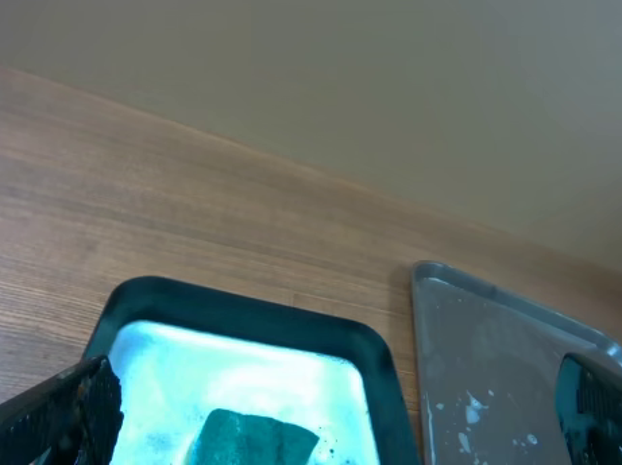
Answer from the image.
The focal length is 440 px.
Relative to the hand, does the green sponge fall on the left or right?
Answer: Left
Would the gripper still be short of the green sponge after advancing 7 in in the direction it points?
Answer: No
